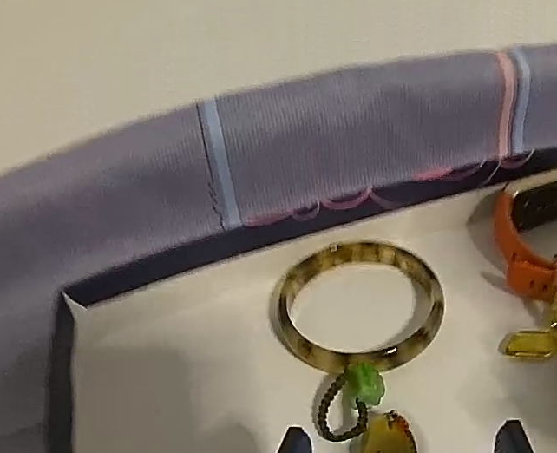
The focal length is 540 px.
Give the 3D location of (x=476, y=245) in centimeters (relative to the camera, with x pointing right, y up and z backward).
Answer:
(8.3, -0.7, -21.4)

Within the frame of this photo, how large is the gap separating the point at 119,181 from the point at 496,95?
20.9 cm

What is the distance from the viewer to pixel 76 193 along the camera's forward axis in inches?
10.27

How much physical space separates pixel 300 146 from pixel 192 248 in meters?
0.095

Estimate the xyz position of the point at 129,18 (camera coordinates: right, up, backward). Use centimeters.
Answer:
(-7.7, 10.2, -24.2)

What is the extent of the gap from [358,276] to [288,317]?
3.6 cm

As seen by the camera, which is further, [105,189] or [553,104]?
[553,104]

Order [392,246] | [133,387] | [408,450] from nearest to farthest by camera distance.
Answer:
[408,450]
[133,387]
[392,246]

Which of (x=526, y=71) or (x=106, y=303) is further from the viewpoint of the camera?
(x=526, y=71)

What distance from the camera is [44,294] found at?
0.247 metres

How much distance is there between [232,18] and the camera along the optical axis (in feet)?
0.835

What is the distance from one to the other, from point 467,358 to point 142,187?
6.98 inches

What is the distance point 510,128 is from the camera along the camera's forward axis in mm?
290

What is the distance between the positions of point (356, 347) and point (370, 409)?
2.6 centimetres

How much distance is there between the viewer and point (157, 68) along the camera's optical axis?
260 millimetres

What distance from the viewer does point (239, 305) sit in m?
0.210

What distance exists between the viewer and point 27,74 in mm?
243

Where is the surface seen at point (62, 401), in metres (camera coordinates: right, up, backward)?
(-0.076, -0.055, -0.165)

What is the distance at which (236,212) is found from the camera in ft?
0.925

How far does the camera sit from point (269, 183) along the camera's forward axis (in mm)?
278

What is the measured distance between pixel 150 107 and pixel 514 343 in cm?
20.8

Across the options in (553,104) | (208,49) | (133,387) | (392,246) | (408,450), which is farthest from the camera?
(553,104)

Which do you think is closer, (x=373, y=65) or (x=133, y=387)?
(x=133, y=387)
